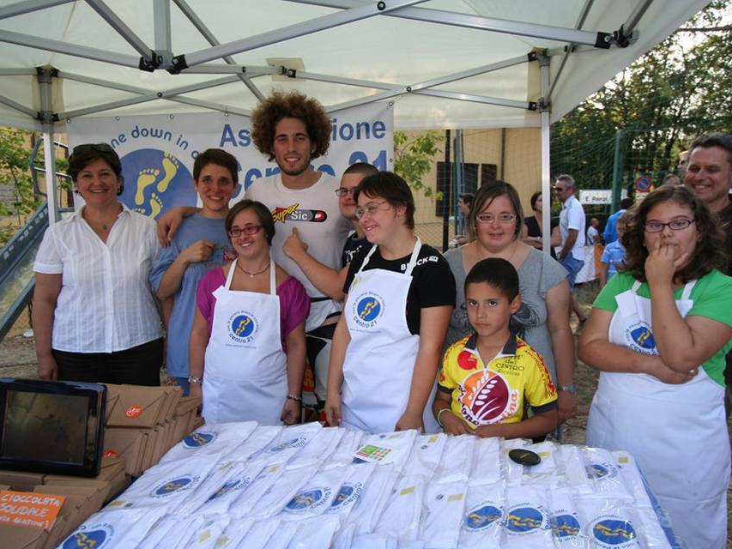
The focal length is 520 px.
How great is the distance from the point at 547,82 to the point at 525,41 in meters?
0.29

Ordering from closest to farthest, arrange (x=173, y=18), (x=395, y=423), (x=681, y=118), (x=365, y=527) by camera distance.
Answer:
1. (x=365, y=527)
2. (x=395, y=423)
3. (x=173, y=18)
4. (x=681, y=118)

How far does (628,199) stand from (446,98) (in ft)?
22.7

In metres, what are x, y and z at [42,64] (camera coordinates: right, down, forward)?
(-2.15, -1.39, 3.49)

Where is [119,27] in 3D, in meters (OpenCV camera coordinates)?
(-1.18, -1.19, 2.51)

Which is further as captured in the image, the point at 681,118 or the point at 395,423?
the point at 681,118

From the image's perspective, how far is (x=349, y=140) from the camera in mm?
3787

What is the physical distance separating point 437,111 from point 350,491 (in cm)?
323

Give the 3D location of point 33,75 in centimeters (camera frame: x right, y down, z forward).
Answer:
(-225, -135, 357)

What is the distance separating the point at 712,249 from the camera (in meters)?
1.67

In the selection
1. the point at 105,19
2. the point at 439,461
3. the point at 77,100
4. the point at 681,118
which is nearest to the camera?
the point at 439,461

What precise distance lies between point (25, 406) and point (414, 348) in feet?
3.93

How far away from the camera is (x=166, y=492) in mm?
1162

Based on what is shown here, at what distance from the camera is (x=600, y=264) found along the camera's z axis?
9144 mm

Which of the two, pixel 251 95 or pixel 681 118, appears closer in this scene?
pixel 251 95

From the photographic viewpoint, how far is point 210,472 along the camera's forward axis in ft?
4.11

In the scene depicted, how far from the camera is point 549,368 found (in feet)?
6.99

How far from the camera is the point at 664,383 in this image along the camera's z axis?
5.43 ft

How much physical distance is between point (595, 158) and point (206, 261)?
40.5 feet

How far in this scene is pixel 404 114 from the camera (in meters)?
3.89

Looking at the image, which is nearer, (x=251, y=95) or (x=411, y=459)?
(x=411, y=459)

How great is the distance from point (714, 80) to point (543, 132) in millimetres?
13174

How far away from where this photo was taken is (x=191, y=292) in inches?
96.8
